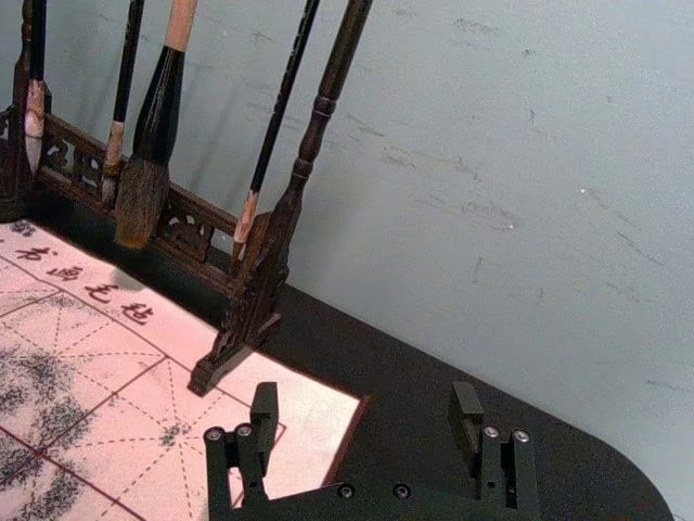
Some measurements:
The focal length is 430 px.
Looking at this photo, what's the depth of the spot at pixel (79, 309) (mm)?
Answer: 316
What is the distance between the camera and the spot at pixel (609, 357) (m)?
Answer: 0.390
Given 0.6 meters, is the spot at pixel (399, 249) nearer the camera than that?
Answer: Yes
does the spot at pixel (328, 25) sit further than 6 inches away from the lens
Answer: Yes
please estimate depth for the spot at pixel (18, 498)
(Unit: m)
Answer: 0.203
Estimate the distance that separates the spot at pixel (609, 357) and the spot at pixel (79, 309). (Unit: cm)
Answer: 45.2
